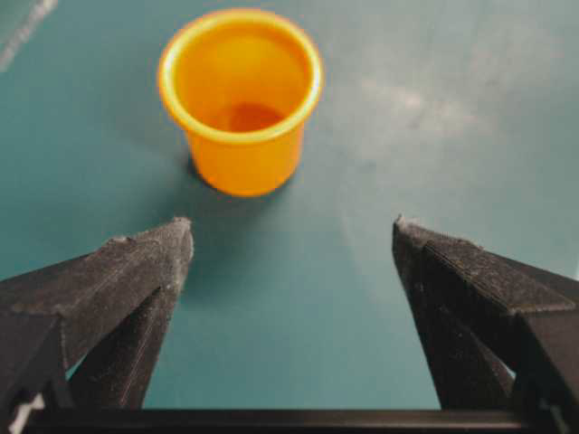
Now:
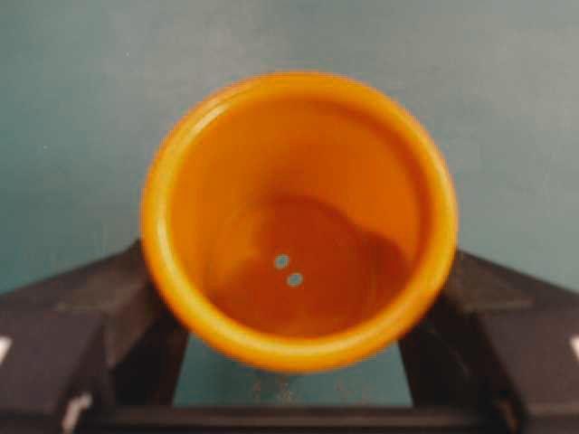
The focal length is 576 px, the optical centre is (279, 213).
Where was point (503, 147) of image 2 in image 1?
out of view
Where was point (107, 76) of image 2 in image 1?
out of view
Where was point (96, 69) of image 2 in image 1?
out of view
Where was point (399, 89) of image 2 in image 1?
out of view
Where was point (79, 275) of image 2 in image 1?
on the gripper
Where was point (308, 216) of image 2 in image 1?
out of view
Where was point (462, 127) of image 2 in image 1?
out of view
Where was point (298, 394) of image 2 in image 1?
out of view
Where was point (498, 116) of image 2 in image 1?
out of view
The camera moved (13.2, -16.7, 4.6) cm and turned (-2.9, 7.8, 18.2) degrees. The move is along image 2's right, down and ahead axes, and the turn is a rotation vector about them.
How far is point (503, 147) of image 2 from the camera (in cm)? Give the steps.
In image 1: out of view, so can't triangulate
Estimated depth ≈ 28.1 cm
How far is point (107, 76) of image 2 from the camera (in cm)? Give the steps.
In image 1: out of view, so can't triangulate
Estimated depth ≈ 29.1 cm
